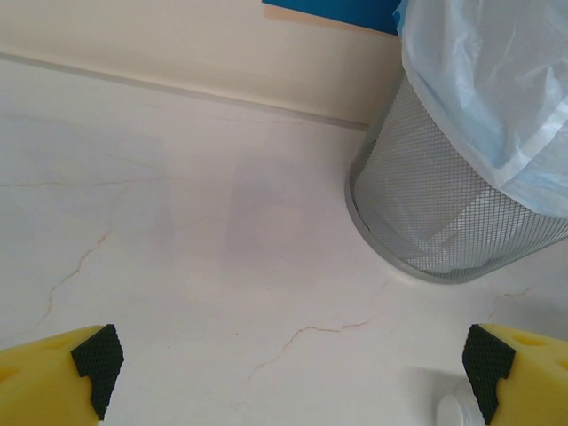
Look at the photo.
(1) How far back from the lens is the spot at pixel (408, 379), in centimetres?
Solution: The camera sees the spot at pixel (408, 379) at a depth of 32.6 centimetres.
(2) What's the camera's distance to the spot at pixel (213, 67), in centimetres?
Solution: Relative to the camera, the spot at pixel (213, 67) sits at a depth of 46.3 centimetres.
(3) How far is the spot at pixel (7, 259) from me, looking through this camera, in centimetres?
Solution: The depth of the spot at pixel (7, 259) is 30.7 centimetres.
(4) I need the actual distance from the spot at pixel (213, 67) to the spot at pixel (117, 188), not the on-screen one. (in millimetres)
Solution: The distance from the spot at pixel (213, 67) to the spot at pixel (117, 188) is 209 millimetres.
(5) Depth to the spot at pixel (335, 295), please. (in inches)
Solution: The distance from the camera to the spot at pixel (335, 295) is 14.1 inches.
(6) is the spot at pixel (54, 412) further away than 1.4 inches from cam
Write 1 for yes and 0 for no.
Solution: 1
